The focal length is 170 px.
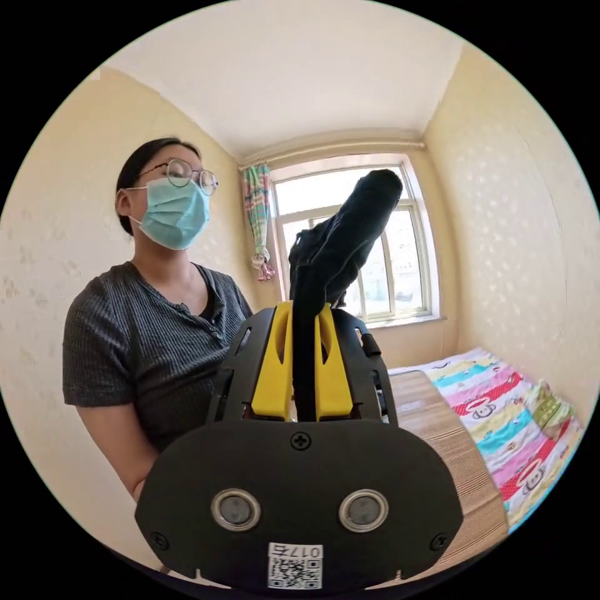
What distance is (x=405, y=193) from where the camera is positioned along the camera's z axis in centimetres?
154.6

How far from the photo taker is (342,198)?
1785mm
